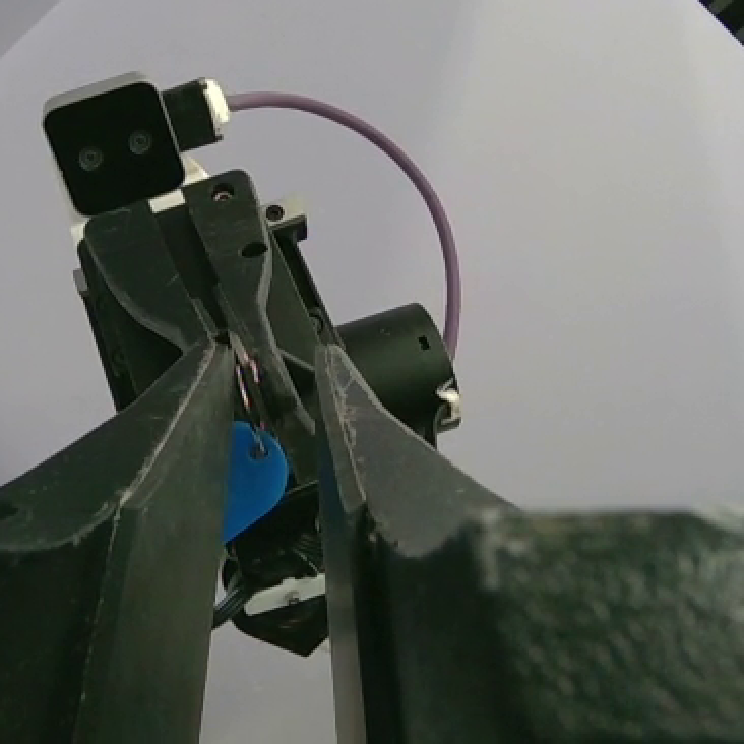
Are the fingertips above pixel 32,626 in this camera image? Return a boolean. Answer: true
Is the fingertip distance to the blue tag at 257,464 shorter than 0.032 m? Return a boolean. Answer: true
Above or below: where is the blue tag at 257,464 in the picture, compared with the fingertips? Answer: below
